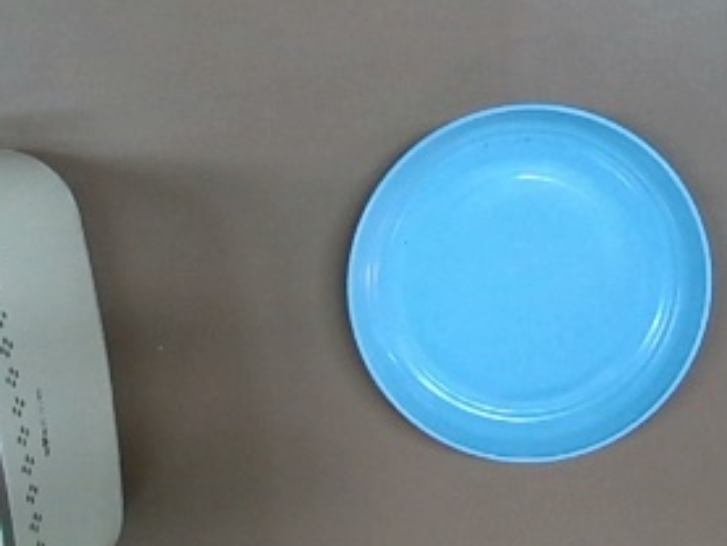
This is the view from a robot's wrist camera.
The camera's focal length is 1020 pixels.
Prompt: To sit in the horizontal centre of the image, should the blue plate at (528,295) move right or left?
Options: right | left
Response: left

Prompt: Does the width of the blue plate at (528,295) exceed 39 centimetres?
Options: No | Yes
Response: No

